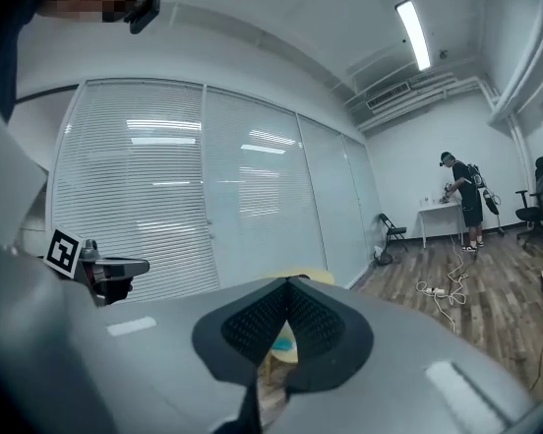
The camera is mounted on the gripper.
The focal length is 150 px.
The photo places the spot at pixel column 334, row 171 at a depth of 196 centimetres.
As for the spot at pixel column 305, row 183 and the spot at pixel column 354, row 258, the farther away is the spot at pixel column 354, row 258.
The offset in depth of the spot at pixel column 351, row 167 relative to the spot at pixel column 341, row 236 is 44 centimetres.
The spot at pixel column 376, row 212 has a depth from the camera of 273 centimetres.
The camera is separated from the spot at pixel column 337, row 81 by 211 centimetres.
distance from the spot at pixel column 376, row 212 to the spot at pixel column 351, row 167 is roughly 121 centimetres
